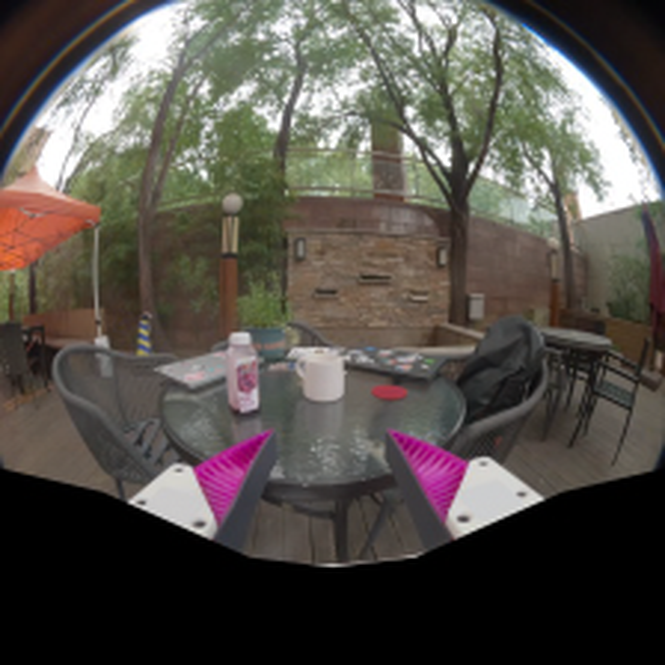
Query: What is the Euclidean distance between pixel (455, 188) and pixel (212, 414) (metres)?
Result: About 4.53m.
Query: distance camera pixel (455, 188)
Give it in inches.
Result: Close to 137in.
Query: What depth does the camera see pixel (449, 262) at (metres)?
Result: Pixel (449, 262) sits about 3.93m away.
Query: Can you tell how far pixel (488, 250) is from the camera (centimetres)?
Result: Roughly 396cm from the viewpoint.
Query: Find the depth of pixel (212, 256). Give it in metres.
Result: About 2.88m from the camera.
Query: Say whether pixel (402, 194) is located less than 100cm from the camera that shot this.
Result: no
